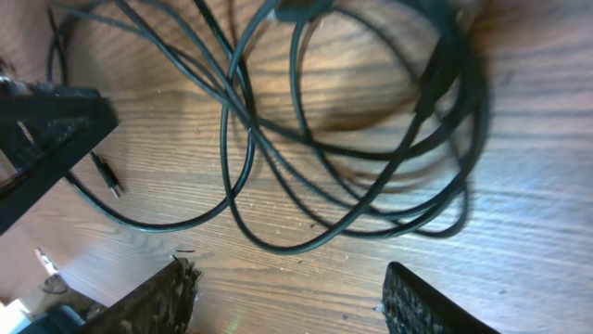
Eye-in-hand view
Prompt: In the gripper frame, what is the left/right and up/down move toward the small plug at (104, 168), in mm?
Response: You'd move 205 mm to the left and 64 mm down.

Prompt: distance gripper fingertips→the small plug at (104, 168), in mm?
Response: Close to 305 mm.

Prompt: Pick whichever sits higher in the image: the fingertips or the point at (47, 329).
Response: The fingertips are higher in the image.

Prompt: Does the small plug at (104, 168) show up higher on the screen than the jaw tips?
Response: Yes.

